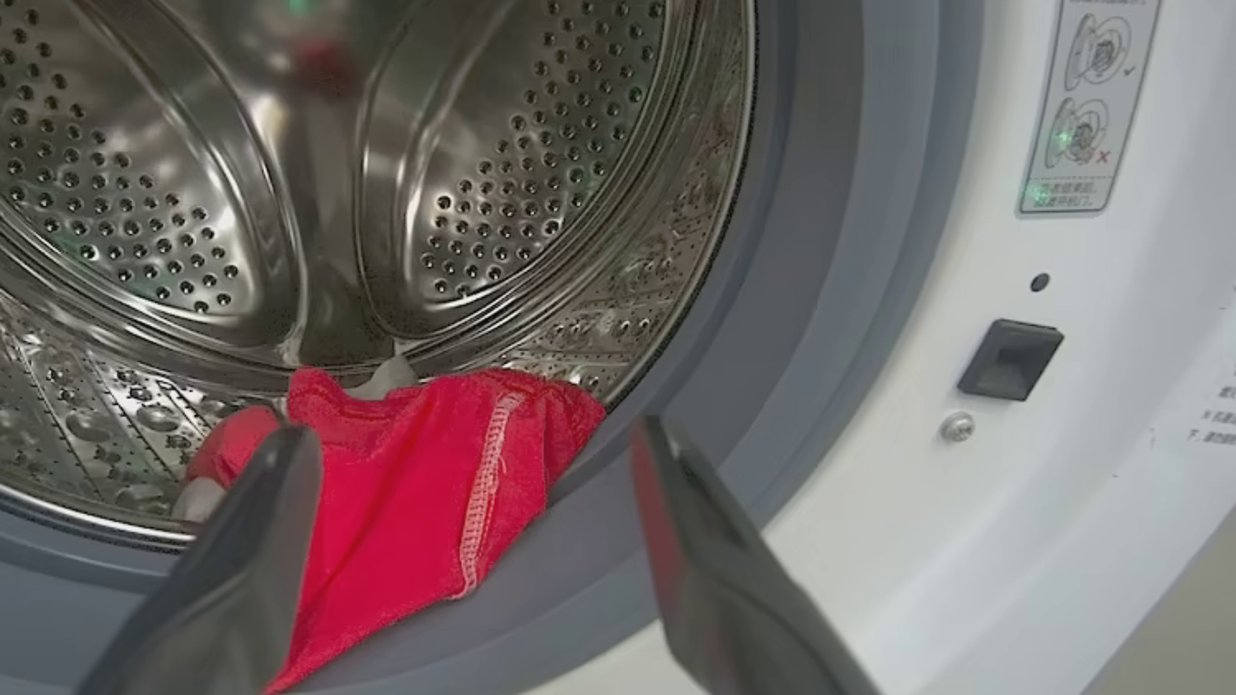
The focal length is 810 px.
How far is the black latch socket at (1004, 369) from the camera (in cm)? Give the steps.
Real span ≈ 2.2 cm
Edges: (988, 398), (1031, 324)
Span in the image = √((1031 − 988)² + (398 − 324)²) = 86 px
Depth = focal length × real span / span in the image = 810 × 2.2 / 86 = 20.7 cm
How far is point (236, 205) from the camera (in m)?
0.511
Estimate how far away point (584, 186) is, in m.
0.497
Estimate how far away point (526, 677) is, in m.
0.235
